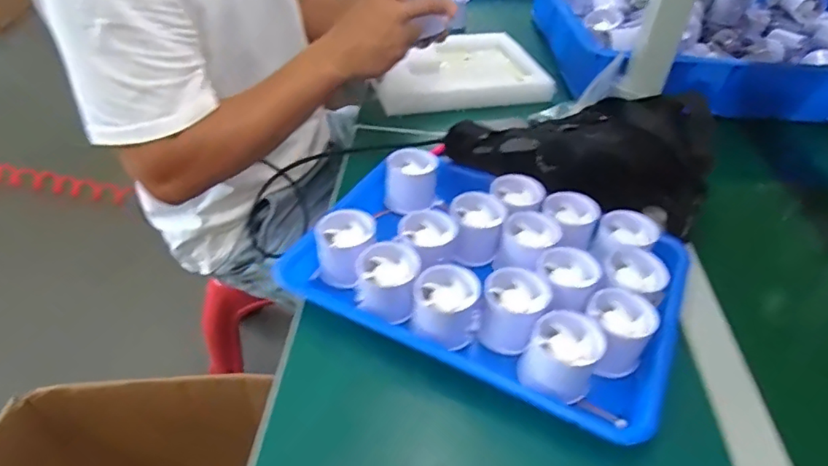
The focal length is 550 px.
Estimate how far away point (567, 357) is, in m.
0.41
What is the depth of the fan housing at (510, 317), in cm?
46.4
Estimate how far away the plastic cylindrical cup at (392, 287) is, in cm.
47.5
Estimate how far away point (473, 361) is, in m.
0.48
